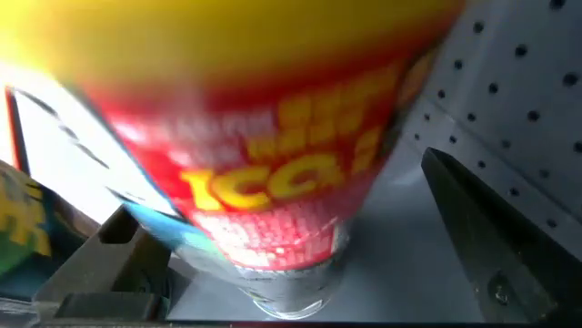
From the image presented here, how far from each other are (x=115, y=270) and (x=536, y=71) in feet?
0.617

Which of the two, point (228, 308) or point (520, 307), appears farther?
point (228, 308)

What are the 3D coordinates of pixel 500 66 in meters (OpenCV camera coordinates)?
(0.110, -0.050, 0.153)

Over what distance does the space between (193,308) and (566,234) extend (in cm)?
23.4

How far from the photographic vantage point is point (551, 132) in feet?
0.490

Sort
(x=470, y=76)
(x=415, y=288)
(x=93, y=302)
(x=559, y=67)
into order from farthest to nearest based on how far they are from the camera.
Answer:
1. (x=415, y=288)
2. (x=470, y=76)
3. (x=559, y=67)
4. (x=93, y=302)

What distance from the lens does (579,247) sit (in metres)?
0.165

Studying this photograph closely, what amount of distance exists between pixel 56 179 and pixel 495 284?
1.038ft

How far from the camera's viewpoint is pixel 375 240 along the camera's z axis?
8.94 inches

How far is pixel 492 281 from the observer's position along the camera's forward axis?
0.264ft

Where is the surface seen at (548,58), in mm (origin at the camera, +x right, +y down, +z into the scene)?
(118, -48, 134)

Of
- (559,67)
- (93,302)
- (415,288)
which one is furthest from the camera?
(415,288)

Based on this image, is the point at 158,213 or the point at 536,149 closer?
the point at 158,213

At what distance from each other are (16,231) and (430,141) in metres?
0.237

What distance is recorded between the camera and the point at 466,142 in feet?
0.649

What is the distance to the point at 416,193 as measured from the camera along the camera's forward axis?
0.789 ft

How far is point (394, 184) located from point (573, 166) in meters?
0.116

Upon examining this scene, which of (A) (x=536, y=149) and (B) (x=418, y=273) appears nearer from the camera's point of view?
(A) (x=536, y=149)

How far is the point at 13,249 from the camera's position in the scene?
0.089 m

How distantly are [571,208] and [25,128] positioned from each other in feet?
1.440

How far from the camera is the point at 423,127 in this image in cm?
22.3

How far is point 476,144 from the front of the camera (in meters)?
0.192

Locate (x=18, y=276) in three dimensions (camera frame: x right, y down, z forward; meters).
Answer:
(-0.082, 0.034, 0.089)
